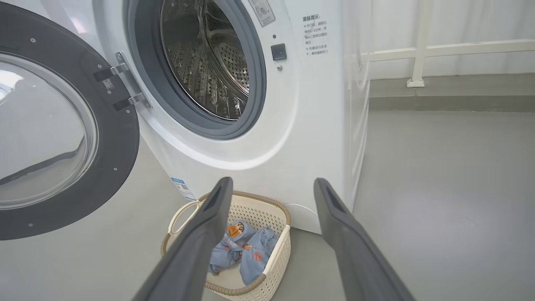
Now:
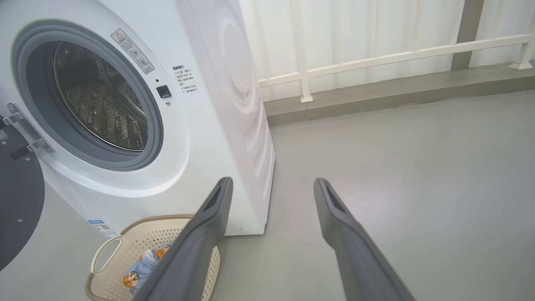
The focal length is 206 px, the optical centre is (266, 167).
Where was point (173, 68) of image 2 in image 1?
[303, 19]
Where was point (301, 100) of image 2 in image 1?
[408, 84]
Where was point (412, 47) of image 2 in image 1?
out of view
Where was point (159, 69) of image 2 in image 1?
[282, 20]
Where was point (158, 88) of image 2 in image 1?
[272, 47]
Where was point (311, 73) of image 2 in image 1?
[429, 50]
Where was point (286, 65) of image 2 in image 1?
[397, 38]
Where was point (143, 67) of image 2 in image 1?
[262, 18]
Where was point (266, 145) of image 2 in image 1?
[363, 134]
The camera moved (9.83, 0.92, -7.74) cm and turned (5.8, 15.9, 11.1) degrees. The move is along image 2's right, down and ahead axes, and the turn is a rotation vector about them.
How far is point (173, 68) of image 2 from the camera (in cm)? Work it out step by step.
Same point in image 1: (303, 19)
Lens distortion: small
With the camera's turn undone = (303, 19) rotated by (-5.8, -15.9, -11.1) degrees = (220, 49)
Shift in x = 220 − 173 = 47 px
Pixels from centre = 220 − 266 = -46 px
Depth = (focal length × move right − pixels from centre × move ahead) / shift = (206 × 9.83 − (-46) × (-7.74)) / 47 = (2024.98 − 356.04) / 47 = 1668.94 / 47 = 35.5 cm
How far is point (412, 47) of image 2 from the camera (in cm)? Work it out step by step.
Same point in image 1: out of view, so can't triangulate
Depth by eye ≈ 104.1 cm
